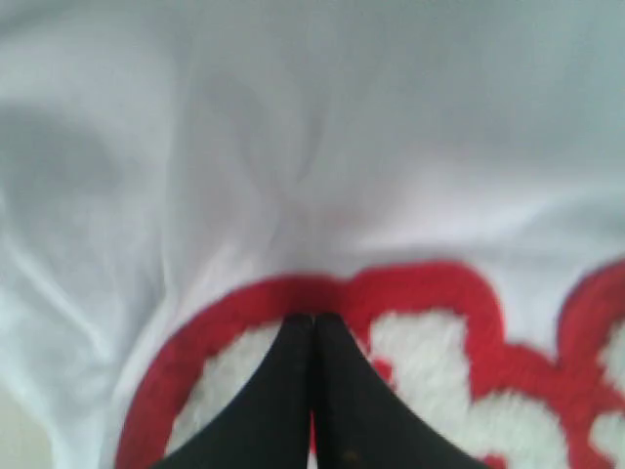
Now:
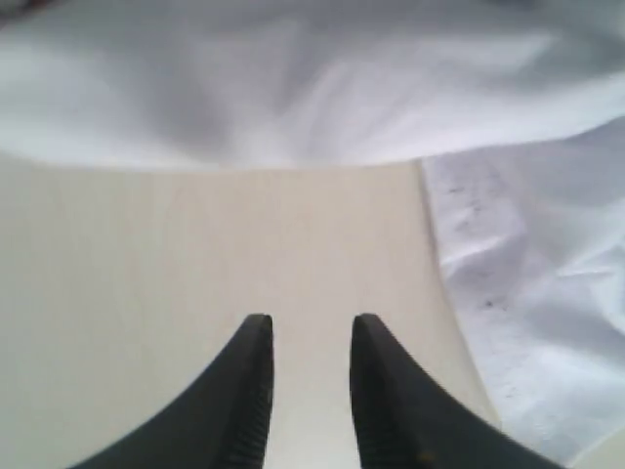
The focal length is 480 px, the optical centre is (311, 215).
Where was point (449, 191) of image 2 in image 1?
out of view
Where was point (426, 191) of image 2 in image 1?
out of view
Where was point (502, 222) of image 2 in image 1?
out of view
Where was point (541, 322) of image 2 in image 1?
out of view
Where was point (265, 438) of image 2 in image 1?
on the gripper
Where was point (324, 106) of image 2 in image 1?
out of view
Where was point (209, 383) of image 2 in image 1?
on the gripper
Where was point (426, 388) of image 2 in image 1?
on the gripper
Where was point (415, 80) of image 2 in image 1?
out of view
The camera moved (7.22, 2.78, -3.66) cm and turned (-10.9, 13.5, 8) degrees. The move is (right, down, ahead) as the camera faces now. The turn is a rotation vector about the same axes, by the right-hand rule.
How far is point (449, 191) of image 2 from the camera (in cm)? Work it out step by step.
In image 1: out of view, so can't triangulate
Depth ≈ 19.9 cm
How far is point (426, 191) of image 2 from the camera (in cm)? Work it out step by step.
In image 1: out of view, so can't triangulate
Depth ≈ 19.8 cm
